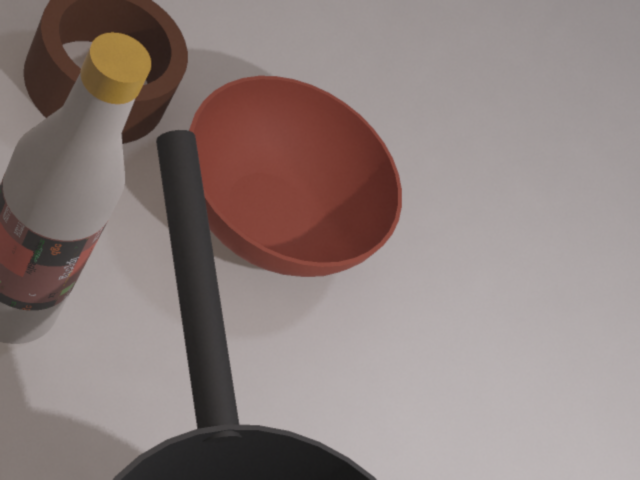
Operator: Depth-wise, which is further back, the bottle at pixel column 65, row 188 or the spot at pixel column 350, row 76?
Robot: spot at pixel column 350, row 76
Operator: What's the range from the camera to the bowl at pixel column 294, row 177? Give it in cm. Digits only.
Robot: 97.8
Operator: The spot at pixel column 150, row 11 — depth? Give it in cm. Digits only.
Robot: 94.8
